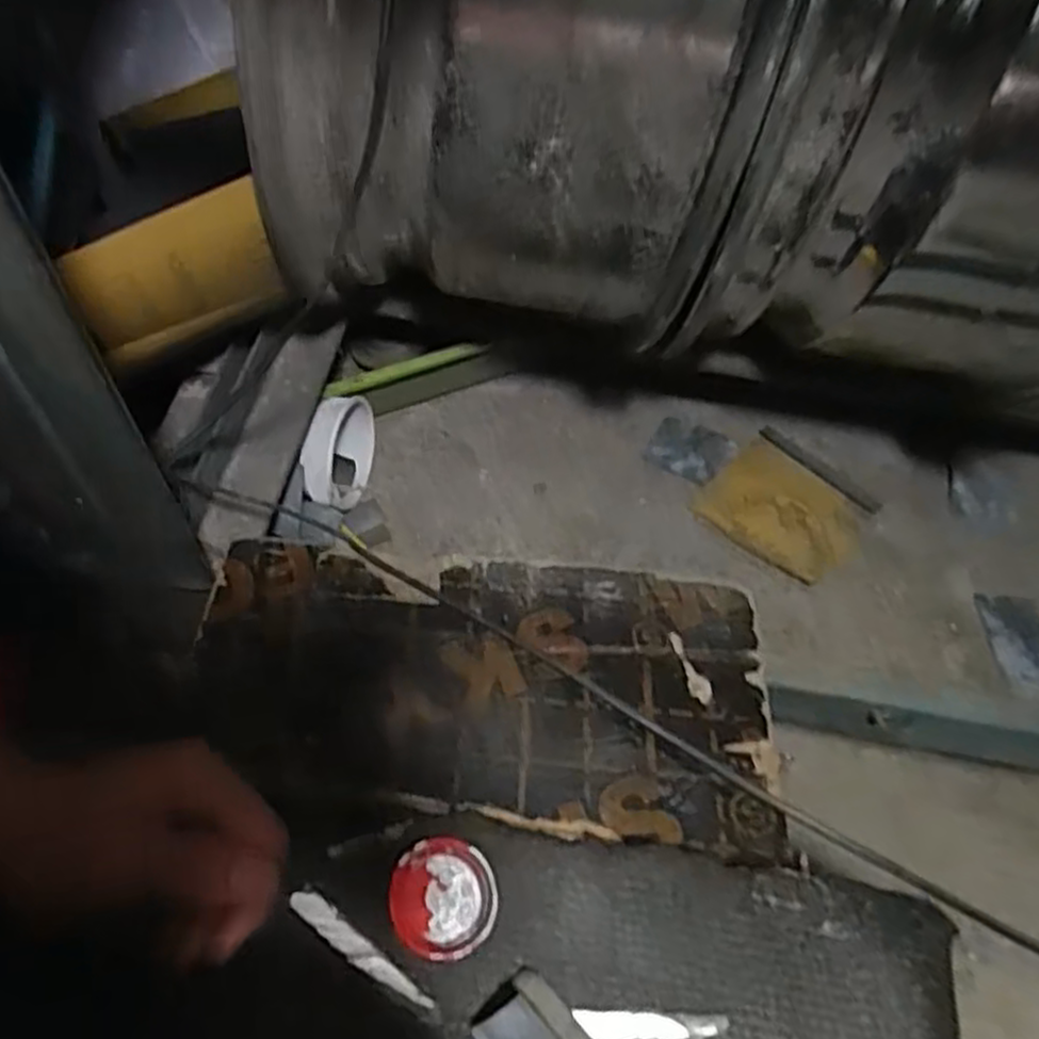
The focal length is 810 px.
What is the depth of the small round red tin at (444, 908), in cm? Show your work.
Edges: (443, 836), (443, 963)
True size ≈ 5.5 cm
Apparent size = 963 - 836 = 127 px
Depth = focal length × true size / apparent size = 810 × 5.5 / 127 = 35.1 cm
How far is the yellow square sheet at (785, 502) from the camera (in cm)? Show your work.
Edges: (720, 470), (844, 559)
True size ≈ 12.6 cm
Apparent size = √((844 - 720)² + (559 - 470)²) = 153 px
Depth = focal length × true size / apparent size = 810 × 12.6 / 153 = 66.7 cm
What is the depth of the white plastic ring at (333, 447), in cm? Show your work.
Edges: (352, 396), (325, 506)
True size ≈ 9.1 cm
Apparent size = √((352 - 325)² + (506 - 396)²) = 113 px
Depth = focal length × true size / apparent size = 810 × 9.1 / 113 = 65.2 cm
